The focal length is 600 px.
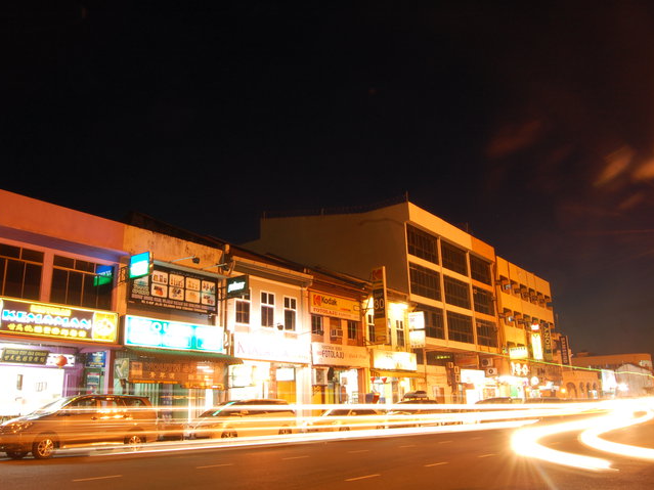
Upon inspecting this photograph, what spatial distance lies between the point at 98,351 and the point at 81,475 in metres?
12.7

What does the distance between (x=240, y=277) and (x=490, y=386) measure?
118 feet

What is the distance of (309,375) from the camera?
106 ft

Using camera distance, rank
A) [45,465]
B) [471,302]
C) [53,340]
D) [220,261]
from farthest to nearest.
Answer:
[471,302]
[220,261]
[53,340]
[45,465]

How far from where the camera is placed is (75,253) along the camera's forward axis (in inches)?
903

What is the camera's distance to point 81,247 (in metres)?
22.7

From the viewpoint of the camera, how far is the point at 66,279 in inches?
883

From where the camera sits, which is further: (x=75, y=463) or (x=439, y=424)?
(x=439, y=424)

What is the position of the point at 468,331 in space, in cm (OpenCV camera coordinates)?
(1214, 749, 5196)

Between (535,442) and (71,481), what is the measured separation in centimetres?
1372

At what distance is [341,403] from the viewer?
1395 inches

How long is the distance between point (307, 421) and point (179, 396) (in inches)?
230

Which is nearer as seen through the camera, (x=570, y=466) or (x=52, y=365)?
(x=570, y=466)

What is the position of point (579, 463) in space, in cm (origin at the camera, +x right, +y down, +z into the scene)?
(516, 448, 1241)

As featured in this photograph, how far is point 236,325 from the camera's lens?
28521 mm

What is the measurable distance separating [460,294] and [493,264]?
9.34 m

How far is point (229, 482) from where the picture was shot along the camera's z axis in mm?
10287

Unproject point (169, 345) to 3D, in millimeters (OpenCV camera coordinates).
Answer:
(-6415, 4085, 24260)

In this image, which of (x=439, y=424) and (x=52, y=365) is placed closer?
(x=52, y=365)

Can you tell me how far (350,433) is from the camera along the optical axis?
72.4 feet

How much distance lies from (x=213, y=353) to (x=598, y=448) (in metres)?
15.6

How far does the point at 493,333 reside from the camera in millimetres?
56747

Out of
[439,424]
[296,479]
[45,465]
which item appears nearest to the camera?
[296,479]
